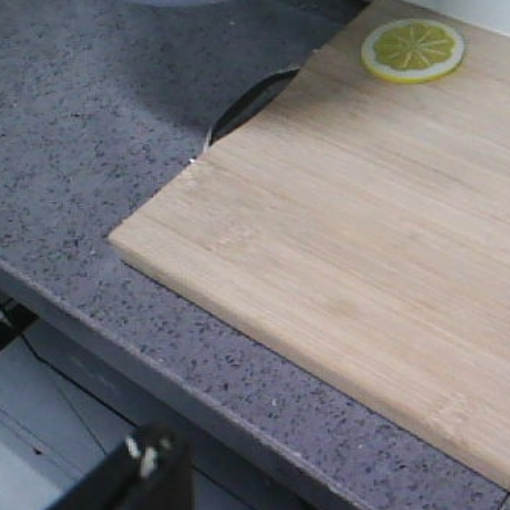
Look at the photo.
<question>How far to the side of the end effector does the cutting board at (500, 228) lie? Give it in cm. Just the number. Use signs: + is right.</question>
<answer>6.8</answer>
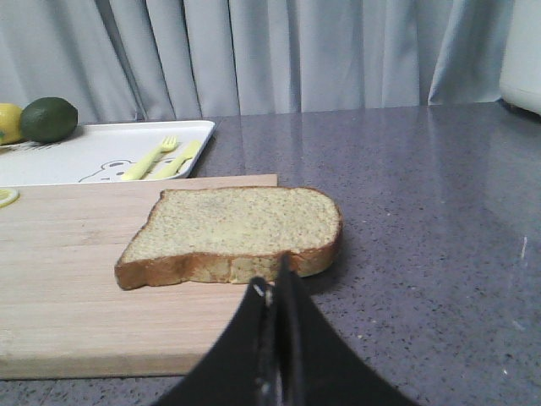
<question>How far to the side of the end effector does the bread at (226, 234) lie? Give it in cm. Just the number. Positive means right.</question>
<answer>-3.2</answer>
